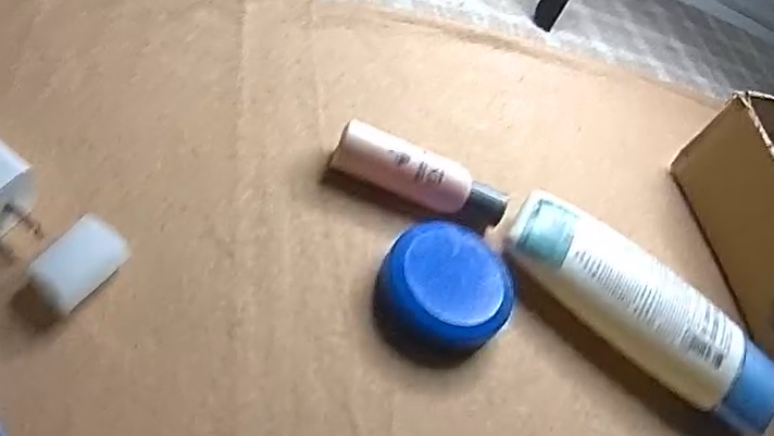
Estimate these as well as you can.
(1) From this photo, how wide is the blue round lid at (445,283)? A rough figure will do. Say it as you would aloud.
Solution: Forty-eight millimetres.
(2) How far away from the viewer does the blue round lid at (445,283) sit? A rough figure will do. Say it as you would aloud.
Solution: Two hundred thirty-two millimetres.
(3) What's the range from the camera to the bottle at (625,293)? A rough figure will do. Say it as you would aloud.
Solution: Two hundred forty-seven millimetres.
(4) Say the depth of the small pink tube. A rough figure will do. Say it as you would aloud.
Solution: Two hundred forty-seven millimetres.
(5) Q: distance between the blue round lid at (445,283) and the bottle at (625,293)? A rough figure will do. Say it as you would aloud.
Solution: Seventy-six millimetres.
